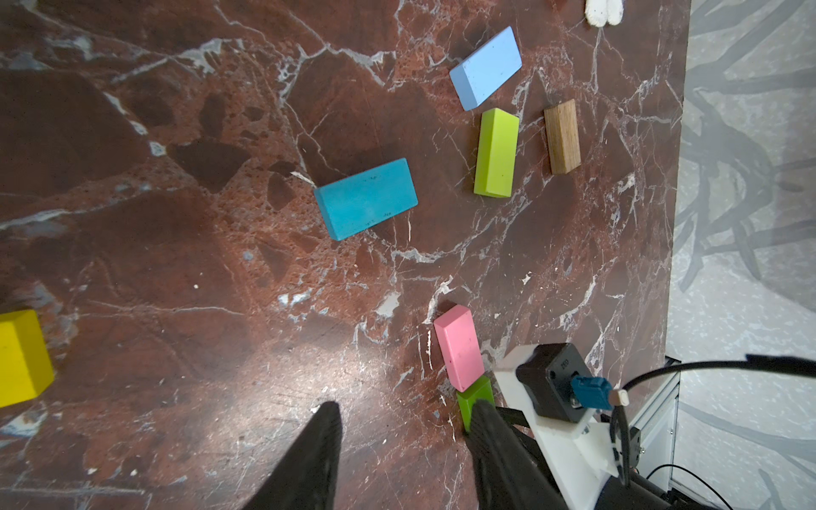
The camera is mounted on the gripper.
Compute the real length of the blue block at (372, 195). Give it in m.
Answer:
about 0.061 m
Next, the distance between the blue block at (372, 195) and the brown block at (559, 117). Give it in m.
Answer:
about 0.205 m
